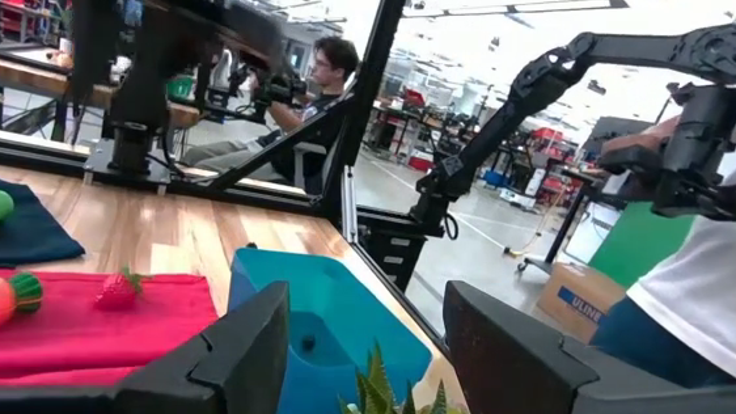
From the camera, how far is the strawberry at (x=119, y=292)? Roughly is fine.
39 cm
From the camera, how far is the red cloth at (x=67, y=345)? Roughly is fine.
32 cm
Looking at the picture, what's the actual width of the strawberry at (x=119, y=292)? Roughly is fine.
3 cm
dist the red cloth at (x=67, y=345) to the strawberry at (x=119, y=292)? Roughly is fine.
7 cm
